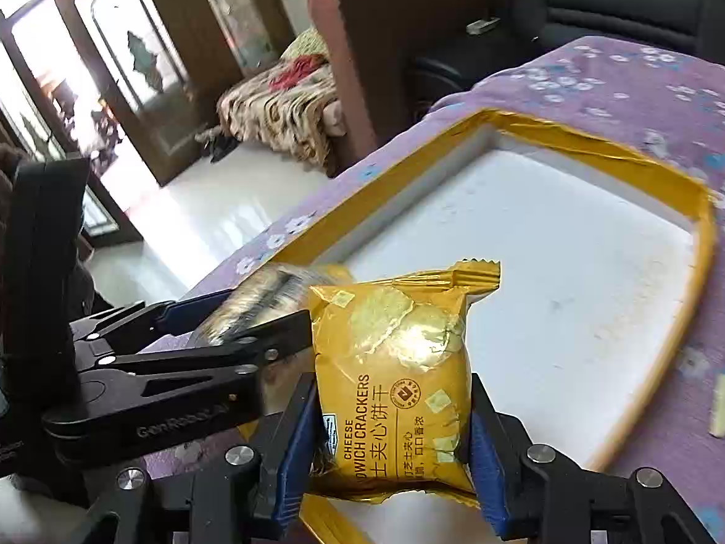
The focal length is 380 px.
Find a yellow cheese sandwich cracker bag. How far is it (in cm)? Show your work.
Pixel: (395, 378)
Edges: (316, 382), (471, 380)
Span in the image = √((471 − 316)² + (382 − 380)²) = 155 px
True span ≈ 4.0 cm
Depth = focal length × true span ÷ span in the image = 380 × 4.0 ÷ 155 = 9.8 cm
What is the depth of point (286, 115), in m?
1.694
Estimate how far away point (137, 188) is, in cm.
264.9
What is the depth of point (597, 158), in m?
0.265
